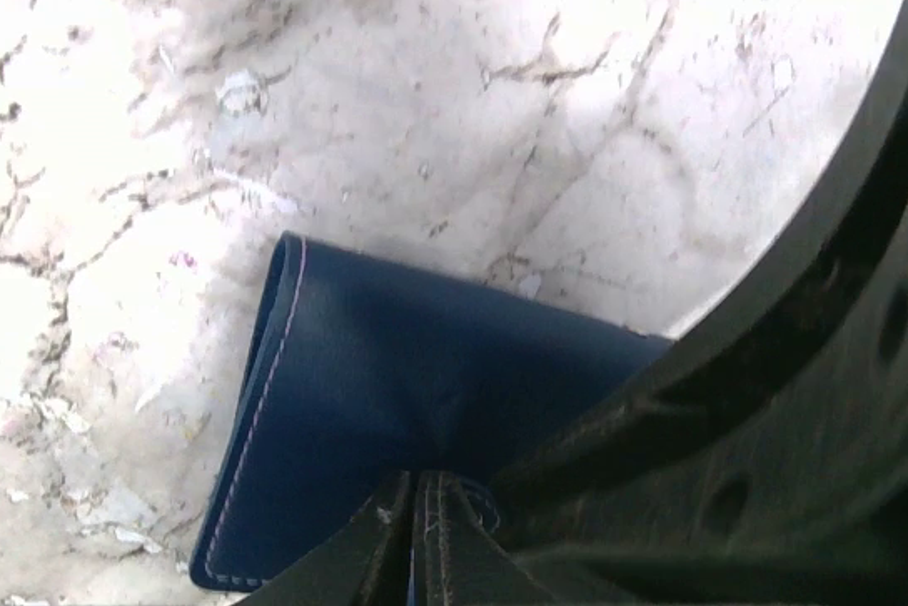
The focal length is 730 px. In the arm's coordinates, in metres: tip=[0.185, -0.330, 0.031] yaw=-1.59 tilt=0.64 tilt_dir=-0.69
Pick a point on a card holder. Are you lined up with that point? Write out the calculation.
Card holder: pixel (374, 386)
Going straight down, the gripper lands at: (411, 477)
Offset right in the picture ≈ -0.006 m
Offset up in the picture ≈ 0.021 m
Picture right, in the arm's axes = (cos(yaw), sin(yaw)) = (cos(-1.59), sin(-1.59)) = (-0.019, -1.000)
Picture up, in the arm's axes = (-sin(yaw), cos(yaw)) = (1.000, -0.019)
Move = offset right · picture right + offset up · picture up = -0.006 · (-0.019, -1.000) + 0.021 · (1.000, -0.019) = (0.021, 0.006) m
Goal = tip + move = (0.185, -0.330) + (0.021, 0.006) = (0.206, -0.324) m
Length of the move = √(0.021² + 0.006²) = 0.022 m
Lined up (within 0.02 m)? 0.022 ≥ 0.02, so no
